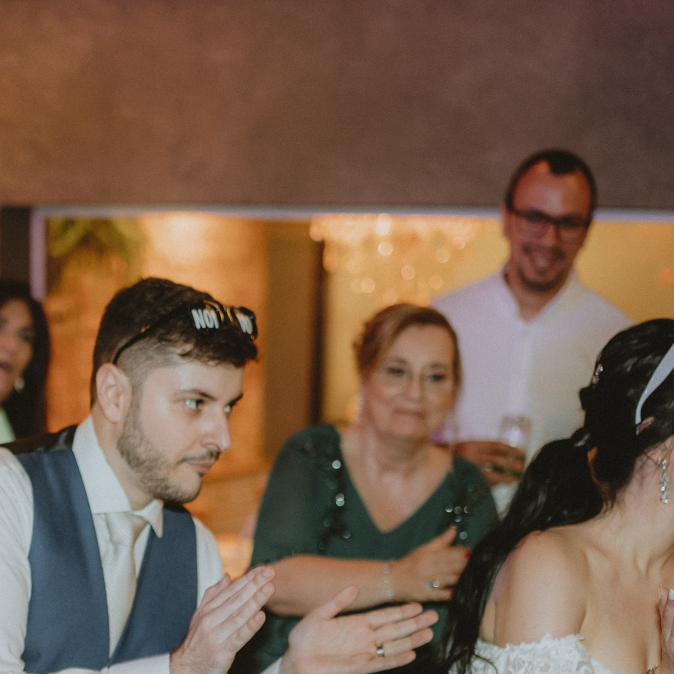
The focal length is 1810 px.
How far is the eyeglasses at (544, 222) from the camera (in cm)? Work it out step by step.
Opposite edges: (509, 211), (590, 222)
Real size ≈ 13.6 cm
Size in the image = √((590 - 509)² + (222 - 211)²) = 82 px
Distance from the camera = focal length · real size / size in the image = 1810 · 13.6 / 82 = 300.2 cm
